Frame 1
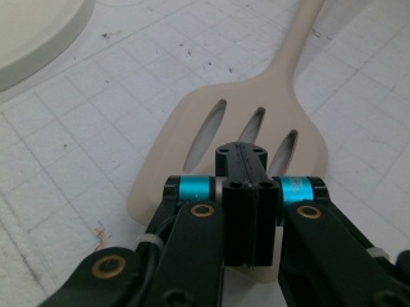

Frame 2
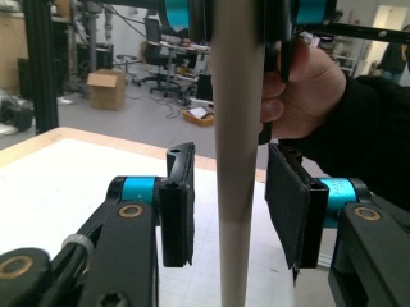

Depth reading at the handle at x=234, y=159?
9.5 cm
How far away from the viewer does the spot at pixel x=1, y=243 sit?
33.4 cm
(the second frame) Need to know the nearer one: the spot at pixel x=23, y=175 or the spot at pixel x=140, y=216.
the spot at pixel x=140, y=216
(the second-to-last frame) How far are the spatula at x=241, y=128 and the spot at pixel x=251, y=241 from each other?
7.6 cm
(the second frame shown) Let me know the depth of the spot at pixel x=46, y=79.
127.4 cm
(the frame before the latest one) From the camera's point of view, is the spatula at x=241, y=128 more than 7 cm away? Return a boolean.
true
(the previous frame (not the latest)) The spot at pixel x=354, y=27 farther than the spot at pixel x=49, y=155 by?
5.8 cm
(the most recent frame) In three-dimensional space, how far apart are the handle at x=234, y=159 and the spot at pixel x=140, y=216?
3.9 cm
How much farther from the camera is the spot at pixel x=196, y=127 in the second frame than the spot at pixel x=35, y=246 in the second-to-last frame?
274.7 cm
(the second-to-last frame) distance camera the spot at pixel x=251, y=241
8.0 cm
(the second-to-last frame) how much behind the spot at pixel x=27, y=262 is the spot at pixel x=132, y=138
3.2 cm
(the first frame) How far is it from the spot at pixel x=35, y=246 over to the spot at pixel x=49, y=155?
4.5 cm
